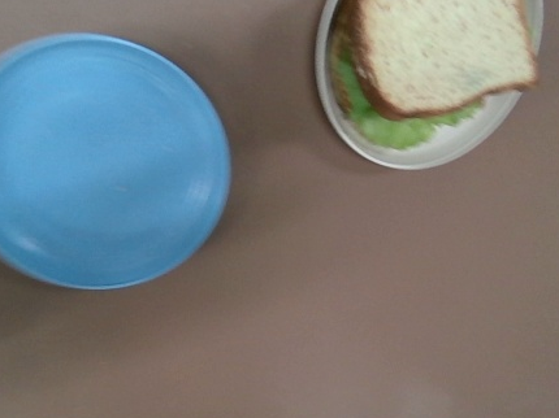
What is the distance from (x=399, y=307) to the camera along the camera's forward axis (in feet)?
1.83

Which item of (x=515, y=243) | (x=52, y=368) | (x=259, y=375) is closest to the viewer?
(x=52, y=368)

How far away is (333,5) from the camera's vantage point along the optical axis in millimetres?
397

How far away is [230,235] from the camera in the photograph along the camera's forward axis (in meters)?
0.46

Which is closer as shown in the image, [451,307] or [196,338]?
[196,338]

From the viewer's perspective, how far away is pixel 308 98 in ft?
1.42

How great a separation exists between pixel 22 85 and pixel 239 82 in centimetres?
16.1

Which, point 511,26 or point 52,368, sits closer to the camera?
point 511,26

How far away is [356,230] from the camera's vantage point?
500mm

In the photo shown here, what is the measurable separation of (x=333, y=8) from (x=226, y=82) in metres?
0.10

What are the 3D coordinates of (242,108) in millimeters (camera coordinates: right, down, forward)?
(-31, -82, 419)

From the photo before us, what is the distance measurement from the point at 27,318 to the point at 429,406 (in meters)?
0.50

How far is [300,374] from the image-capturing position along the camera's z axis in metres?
0.55

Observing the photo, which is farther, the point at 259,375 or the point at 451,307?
the point at 451,307

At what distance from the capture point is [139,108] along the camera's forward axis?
1.268ft

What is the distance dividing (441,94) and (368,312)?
0.26 meters

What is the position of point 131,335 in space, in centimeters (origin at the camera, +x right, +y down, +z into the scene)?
(-14.2, 12.1, 46.7)

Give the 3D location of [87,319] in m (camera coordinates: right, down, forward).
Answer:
(-0.177, 0.102, 0.447)

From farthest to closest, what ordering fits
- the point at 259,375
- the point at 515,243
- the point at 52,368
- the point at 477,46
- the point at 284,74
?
the point at 515,243, the point at 259,375, the point at 52,368, the point at 284,74, the point at 477,46

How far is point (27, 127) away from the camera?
0.37 m

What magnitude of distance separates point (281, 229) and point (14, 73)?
0.25m

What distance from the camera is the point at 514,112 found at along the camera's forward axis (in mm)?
503

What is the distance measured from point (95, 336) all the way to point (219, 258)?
138mm
